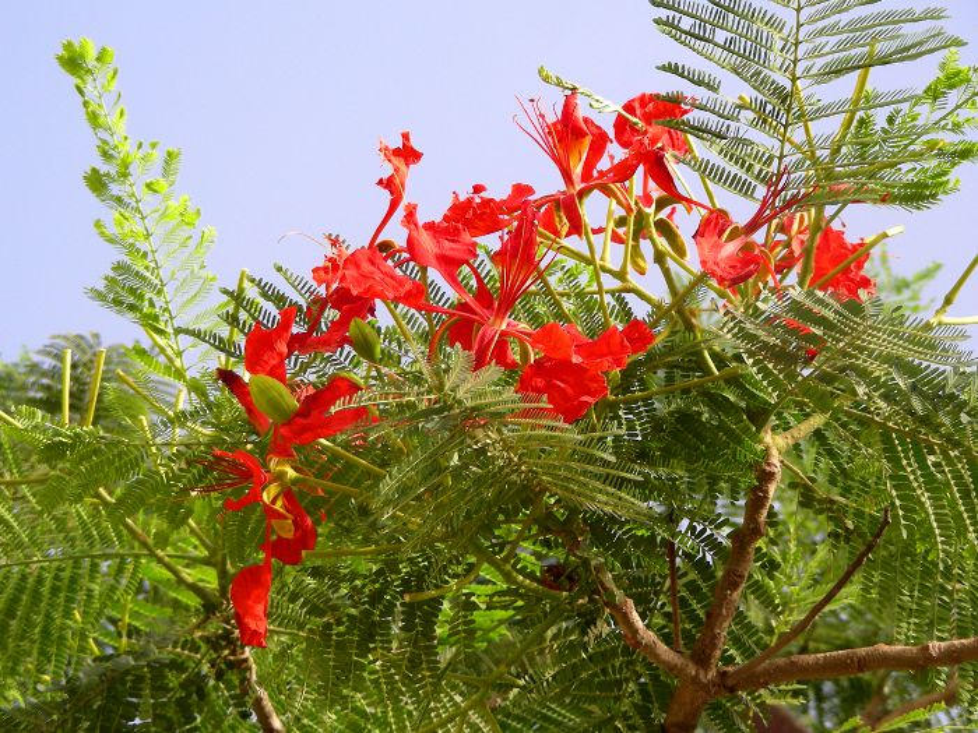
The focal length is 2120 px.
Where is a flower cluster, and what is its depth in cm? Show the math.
Location: (495, 295)
Edges: (210, 462), (785, 172)
Size in pixels = √((785 - 210)² + (462 - 172)²) = 644 px
Real size ≈ 31.6 cm
Depth = focal length · real size / size in pixels = 2120 · 31.6 / 644 = 104.0 cm
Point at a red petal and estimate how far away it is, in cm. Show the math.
Location: (396, 176)
Edges: (372, 245), (407, 131)
Size in pixels = √((407 - 372)² + (245 - 131)²) = 119 px
Real size ≈ 6.1 cm
Depth = focal length · real size / size in pixels = 2120 · 6.1 / 119 = 108.7 cm
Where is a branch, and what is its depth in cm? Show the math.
Location: (725, 601)
Edges: (681, 732), (776, 447)
Size in pixels = √((776 - 681)² + (732 - 447)²) = 300 px
Real size ≈ 14.8 cm
Depth = focal length · real size / size in pixels = 2120 · 14.8 / 300 = 104.6 cm
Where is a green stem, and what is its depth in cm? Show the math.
Location: (676, 387)
Edges: (608, 401), (742, 370)
Size in pixels = √((742 - 608)² + (401 - 370)²) = 138 px
Real size ≈ 6.7 cm
Depth = focal length · real size / size in pixels = 2120 · 6.7 / 138 = 102.9 cm
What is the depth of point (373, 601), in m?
1.103
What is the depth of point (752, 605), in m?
1.120
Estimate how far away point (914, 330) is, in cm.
95.4
